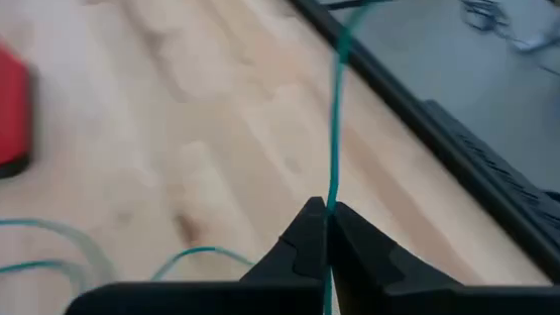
**Question:** How much distance separates the camera from the surface at <166, 43>? Tell me briefly.
**Answer:** I'd say 0.342 meters.

**Question:** Depth estimate for the surface at <444, 33>, please. Tell me briefly.
**Answer:** Looks like 1.903 meters.

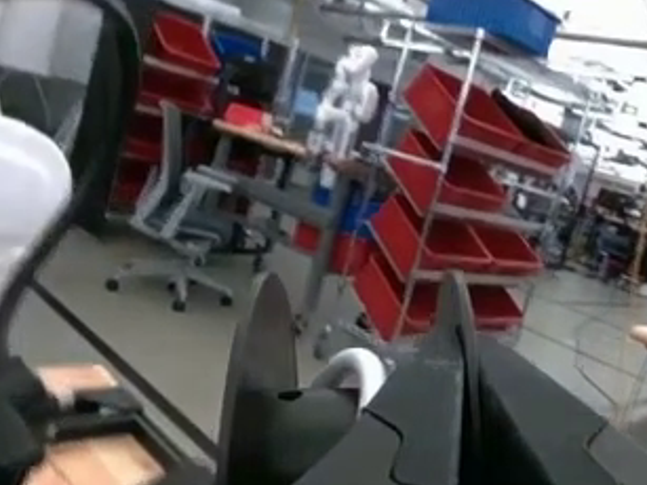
**Question:** How much distance separates the camera from the surface at <365, 243>? Tell me briefly.
**Answer:** I'd say 3.530 meters.

**Question:** Depth estimate for the surface at <645, 125>, please. Tell me briefly.
**Answer:** Looks like 5.089 meters.

